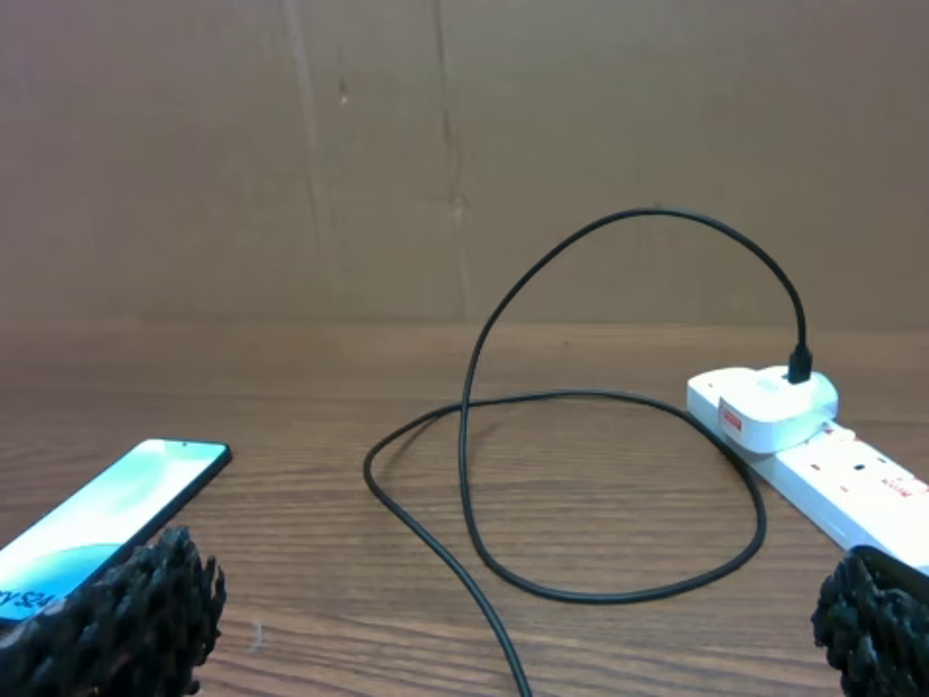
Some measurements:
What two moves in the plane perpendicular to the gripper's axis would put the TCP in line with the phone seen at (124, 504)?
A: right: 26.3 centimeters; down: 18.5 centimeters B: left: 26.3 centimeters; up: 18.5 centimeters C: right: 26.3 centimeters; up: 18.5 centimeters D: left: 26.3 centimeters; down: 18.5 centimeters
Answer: D
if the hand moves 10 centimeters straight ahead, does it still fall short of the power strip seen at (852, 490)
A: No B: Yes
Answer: B
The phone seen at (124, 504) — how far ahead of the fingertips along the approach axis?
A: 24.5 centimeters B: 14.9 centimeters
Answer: A
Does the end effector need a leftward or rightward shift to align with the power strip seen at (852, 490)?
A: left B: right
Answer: B
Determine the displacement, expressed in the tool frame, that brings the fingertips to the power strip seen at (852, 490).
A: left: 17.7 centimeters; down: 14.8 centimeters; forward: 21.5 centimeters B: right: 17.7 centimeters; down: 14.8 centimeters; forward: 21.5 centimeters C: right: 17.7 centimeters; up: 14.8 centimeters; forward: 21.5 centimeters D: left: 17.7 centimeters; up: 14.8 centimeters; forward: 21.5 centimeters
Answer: B
